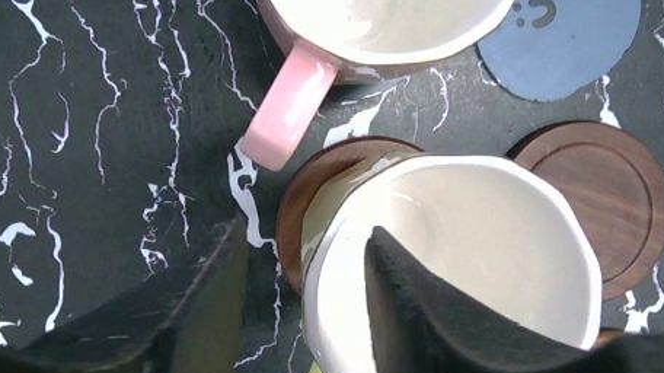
Q1. Distance the end effector must still advance to draw level with the dark brown coaster seen at (609, 177)?
A1. 9.1 cm along the approach axis.

Q2. From the tips of the fingers, how far is it to the blue-grey coaster seen at (568, 29)?
A2. 19.4 cm from the fingertips.

Q3. Is the dark brown coaster seen at (609, 177) rightward of where the gripper currently is?
A3. yes

